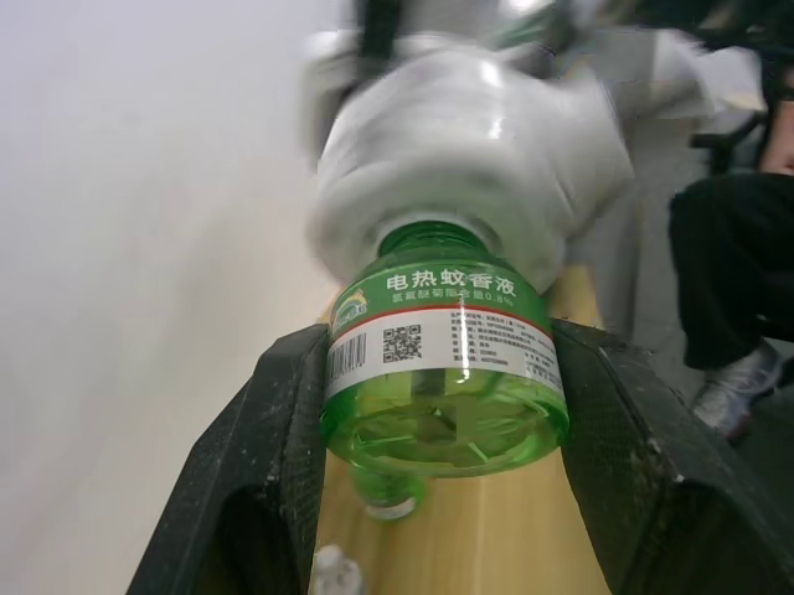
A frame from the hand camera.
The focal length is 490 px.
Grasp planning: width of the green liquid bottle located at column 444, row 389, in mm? Approximately 38 mm
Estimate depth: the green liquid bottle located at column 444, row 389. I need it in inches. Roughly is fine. Approximately 3 in
